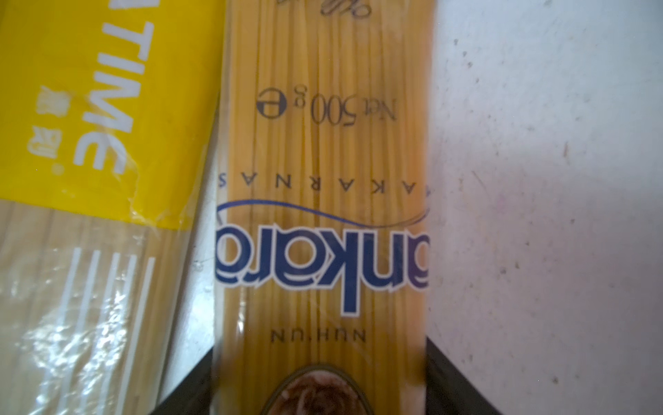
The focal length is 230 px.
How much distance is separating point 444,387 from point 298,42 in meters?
0.106

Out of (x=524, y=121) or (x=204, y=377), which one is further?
(x=524, y=121)

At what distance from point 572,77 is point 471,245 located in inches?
3.20

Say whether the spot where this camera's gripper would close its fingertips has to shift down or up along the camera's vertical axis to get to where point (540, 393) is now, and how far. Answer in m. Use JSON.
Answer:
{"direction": "down", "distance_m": 0.020}

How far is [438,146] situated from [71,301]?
0.486ft

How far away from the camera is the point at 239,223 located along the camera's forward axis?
6.9 cm

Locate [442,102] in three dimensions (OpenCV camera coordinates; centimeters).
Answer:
(5.5, -4.3, 10.2)

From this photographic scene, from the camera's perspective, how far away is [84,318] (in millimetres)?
79

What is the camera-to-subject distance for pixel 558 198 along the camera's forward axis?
98mm

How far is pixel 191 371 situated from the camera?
0.070m

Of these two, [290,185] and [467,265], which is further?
[467,265]

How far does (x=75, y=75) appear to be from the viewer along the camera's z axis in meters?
0.081

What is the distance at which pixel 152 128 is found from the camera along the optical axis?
85 millimetres

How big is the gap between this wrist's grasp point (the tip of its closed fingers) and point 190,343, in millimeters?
53

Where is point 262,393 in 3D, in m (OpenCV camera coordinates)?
(-0.015, 0.046, 0.062)

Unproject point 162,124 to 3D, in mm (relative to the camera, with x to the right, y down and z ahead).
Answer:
(-58, -29, 87)

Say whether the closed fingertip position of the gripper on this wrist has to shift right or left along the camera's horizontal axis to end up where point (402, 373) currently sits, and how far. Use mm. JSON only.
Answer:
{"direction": "right", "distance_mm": 25}

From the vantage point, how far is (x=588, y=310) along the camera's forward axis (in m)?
0.095

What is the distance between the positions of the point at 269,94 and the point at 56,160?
0.077 meters

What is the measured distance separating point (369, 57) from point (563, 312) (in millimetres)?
122

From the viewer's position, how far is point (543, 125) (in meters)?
0.100

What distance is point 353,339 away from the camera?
0.064 metres

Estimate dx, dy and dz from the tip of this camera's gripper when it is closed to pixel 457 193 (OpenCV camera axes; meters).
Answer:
(0.061, -0.056, 0.005)

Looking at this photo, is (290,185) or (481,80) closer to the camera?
(290,185)

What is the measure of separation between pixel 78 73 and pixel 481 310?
0.175m
